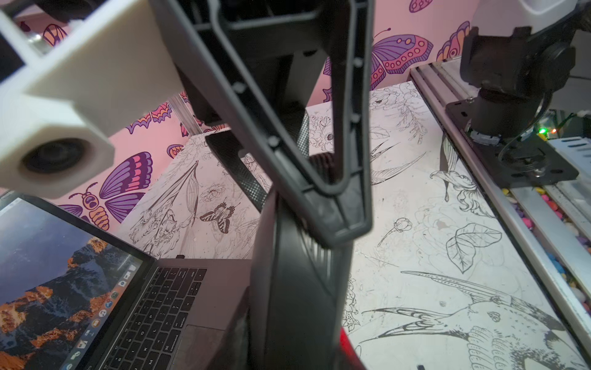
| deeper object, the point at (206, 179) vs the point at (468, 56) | the point at (206, 179) |
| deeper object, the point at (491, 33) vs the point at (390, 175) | the point at (390, 175) |
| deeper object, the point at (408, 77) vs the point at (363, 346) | the point at (408, 77) |
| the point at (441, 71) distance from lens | 483 millimeters |
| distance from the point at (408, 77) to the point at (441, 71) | 79 millimeters |
